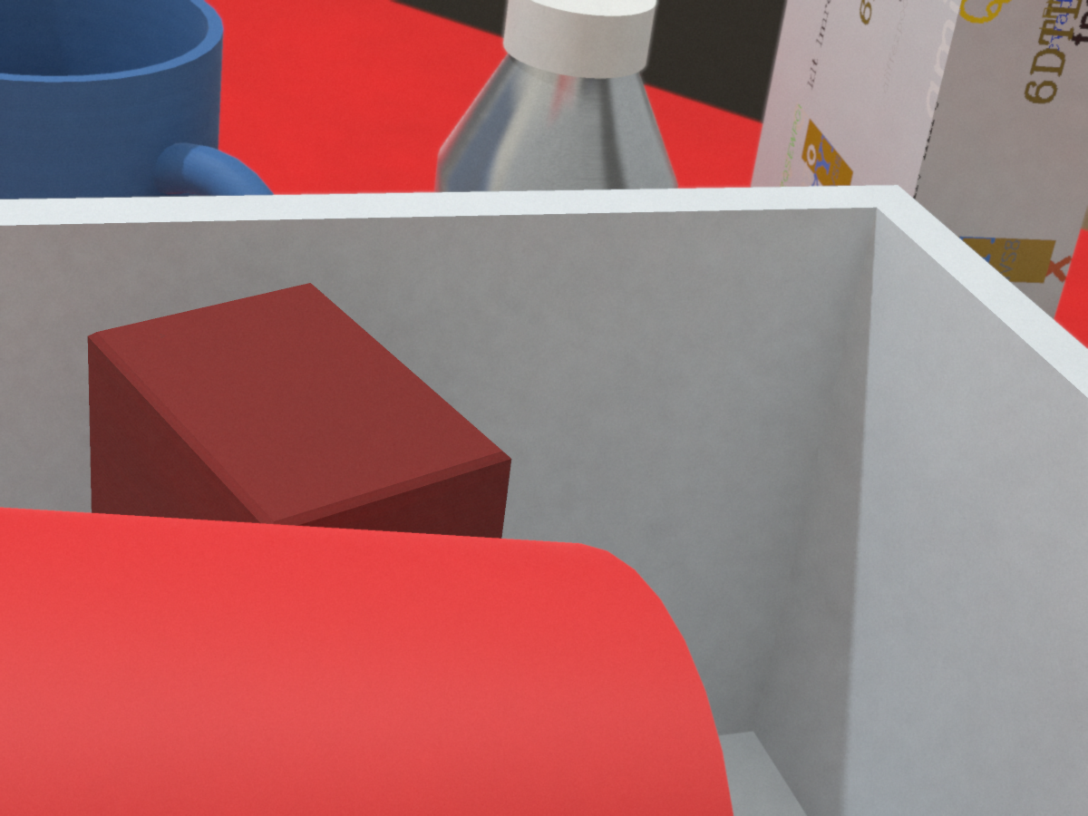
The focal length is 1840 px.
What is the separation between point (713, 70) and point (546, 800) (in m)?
2.94

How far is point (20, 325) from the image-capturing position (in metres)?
0.28

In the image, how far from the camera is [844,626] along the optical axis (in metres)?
0.34

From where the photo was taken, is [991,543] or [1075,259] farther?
[1075,259]

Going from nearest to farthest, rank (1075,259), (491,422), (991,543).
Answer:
(991,543)
(491,422)
(1075,259)

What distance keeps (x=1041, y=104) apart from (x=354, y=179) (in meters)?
0.29

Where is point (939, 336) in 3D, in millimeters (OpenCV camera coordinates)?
(65, -12, 302)

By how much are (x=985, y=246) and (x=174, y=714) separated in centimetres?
26.0

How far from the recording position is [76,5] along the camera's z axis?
40.9 cm

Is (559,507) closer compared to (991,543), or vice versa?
(991,543)

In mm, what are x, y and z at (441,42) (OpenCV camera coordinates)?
(-41, -145, 731)

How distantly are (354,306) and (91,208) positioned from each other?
44 mm

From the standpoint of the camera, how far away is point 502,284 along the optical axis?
0.30m

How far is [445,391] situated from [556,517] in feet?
0.12

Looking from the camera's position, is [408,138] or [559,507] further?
[408,138]

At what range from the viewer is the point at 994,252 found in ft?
1.21

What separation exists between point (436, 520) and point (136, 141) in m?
0.16

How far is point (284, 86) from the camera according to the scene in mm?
667

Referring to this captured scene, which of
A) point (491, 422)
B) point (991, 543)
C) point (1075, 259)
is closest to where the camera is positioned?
point (991, 543)

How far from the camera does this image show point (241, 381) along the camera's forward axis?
23.6 centimetres

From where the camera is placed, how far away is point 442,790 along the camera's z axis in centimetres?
15.0

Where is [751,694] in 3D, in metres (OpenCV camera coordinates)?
(0.042, 0.058, 0.371)

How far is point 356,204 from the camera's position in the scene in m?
0.29
